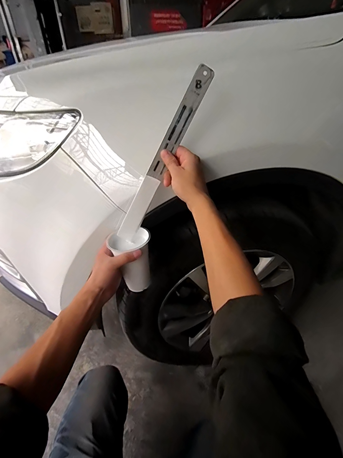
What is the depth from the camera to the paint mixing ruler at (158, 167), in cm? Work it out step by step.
Edge pixels: (208, 66), (124, 238)
True span across the line of sight ≈ 36.1 cm
Span in the image = √((208 − 124)² + (238 − 66)²) = 191 px
Focal length ≈ 260 px
Distance = focal length × true span ÷ span in the image = 260 × 36.1 ÷ 191 = 49.1 cm
